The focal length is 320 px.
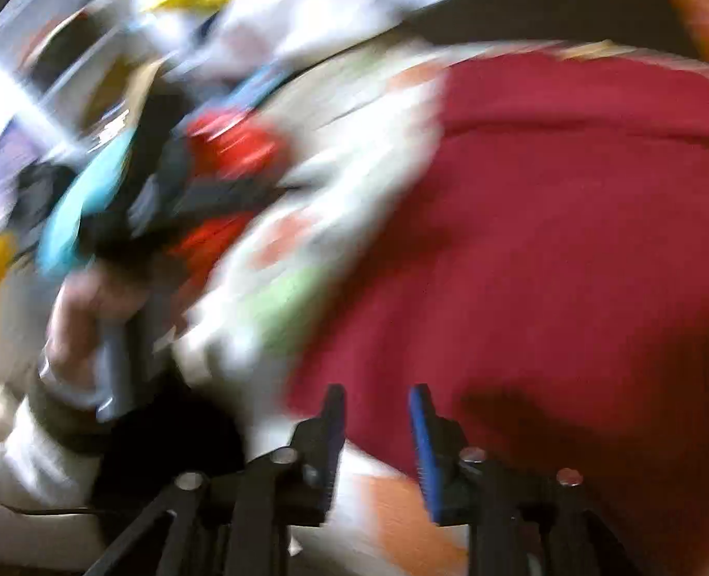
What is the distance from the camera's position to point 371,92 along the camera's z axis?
498mm

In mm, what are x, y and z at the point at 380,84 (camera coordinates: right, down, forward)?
(42, -375, 500)

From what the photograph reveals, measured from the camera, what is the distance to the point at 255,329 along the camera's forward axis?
1.030 feet

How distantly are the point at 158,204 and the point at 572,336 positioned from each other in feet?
0.779

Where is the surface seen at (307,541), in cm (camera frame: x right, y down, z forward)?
(-3.9, 19.0, 18.5)

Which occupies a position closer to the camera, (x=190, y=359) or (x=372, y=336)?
(x=372, y=336)

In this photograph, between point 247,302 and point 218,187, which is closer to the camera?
point 218,187

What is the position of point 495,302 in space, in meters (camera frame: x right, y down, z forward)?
(0.088, 0.008, 0.187)

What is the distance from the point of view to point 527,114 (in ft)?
0.820

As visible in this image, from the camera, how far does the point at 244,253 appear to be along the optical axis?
0.406m

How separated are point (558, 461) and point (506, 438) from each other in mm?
33

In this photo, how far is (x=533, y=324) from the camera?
166 millimetres

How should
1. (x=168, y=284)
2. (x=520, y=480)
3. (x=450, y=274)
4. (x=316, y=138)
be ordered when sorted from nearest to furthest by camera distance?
(x=520, y=480) → (x=168, y=284) → (x=450, y=274) → (x=316, y=138)

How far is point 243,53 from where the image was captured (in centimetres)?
53.8

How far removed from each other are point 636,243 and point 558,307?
0.072 meters

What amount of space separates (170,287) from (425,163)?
252 millimetres

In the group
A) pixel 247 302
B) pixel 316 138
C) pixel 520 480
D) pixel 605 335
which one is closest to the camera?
pixel 520 480

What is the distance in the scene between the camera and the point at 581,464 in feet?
0.374

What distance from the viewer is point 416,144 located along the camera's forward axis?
349 mm

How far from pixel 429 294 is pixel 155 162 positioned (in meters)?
0.193

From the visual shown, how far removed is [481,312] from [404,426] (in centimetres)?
8.6

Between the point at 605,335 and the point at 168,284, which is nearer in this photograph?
the point at 605,335

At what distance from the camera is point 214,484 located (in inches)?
2.66
